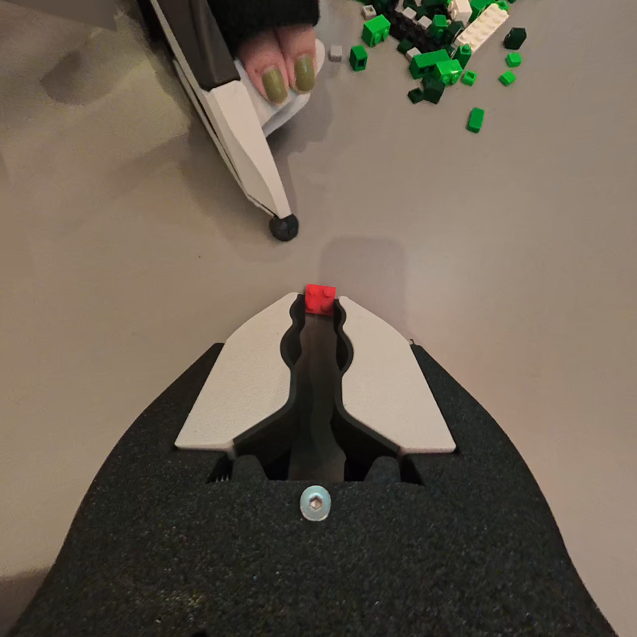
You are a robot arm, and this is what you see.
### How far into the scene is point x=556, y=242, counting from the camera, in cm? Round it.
Point x=556, y=242 sits about 17 cm away.

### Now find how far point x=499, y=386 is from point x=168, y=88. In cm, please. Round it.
Roughly 26 cm in a straight line.

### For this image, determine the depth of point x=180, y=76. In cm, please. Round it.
Roughly 14 cm.

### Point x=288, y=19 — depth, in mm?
It's roughly 100 mm from the lens.

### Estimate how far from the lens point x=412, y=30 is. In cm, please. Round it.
I'd estimate 19 cm.

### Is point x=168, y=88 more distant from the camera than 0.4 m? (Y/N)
N

